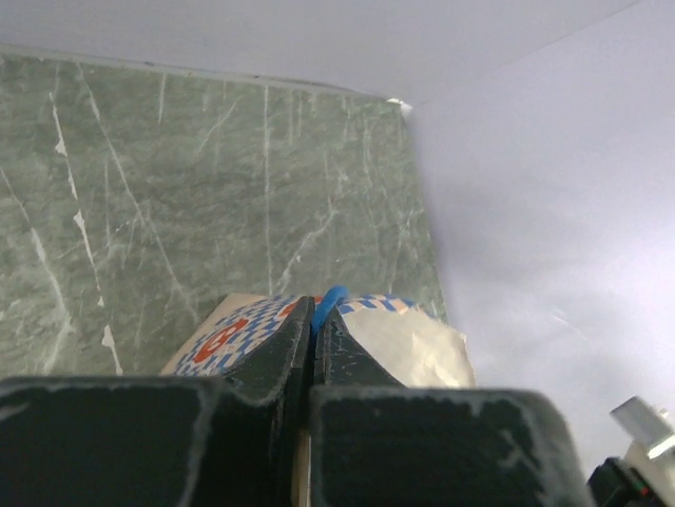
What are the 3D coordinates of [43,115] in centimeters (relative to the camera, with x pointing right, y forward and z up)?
(-28.4, 39.5, 13.6)

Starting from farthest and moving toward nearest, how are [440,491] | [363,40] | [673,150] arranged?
[673,150] → [363,40] → [440,491]

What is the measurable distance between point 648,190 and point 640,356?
0.872 ft

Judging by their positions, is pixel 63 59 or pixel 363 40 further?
pixel 363 40

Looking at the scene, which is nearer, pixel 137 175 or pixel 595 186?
pixel 137 175

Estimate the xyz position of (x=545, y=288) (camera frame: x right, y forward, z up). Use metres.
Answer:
(0.376, 0.736, -0.058)

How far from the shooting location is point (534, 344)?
0.77 m

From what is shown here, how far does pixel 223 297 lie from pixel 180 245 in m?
0.08

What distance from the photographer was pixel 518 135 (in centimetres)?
71.9

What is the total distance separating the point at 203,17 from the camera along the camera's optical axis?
0.41m

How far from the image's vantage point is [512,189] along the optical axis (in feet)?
2.44

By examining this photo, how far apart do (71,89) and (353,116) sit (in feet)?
1.42

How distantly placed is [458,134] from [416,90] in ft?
0.39

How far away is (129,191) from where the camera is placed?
0.44m

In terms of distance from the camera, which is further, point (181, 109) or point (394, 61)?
point (394, 61)

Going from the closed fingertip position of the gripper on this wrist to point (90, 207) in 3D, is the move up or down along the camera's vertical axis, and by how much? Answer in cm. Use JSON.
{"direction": "up", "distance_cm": 6.8}

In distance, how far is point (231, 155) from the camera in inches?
21.05

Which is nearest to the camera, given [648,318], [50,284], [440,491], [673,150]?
[440,491]

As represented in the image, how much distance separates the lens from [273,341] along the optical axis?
0.329 feet

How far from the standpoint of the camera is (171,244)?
1.526 feet

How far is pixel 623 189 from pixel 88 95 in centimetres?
73.2

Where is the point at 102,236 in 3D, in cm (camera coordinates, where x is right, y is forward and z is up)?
(-23.8, 41.8, 2.1)

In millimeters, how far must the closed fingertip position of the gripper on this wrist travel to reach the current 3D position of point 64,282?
354

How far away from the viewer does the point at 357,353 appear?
0.308 feet

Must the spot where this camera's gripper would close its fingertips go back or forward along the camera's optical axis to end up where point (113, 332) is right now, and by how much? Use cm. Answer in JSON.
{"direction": "forward", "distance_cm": 26.3}

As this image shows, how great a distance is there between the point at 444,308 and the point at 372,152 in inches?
13.63

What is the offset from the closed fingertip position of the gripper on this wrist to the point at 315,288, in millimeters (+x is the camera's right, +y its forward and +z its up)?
(-31, 454, -29)
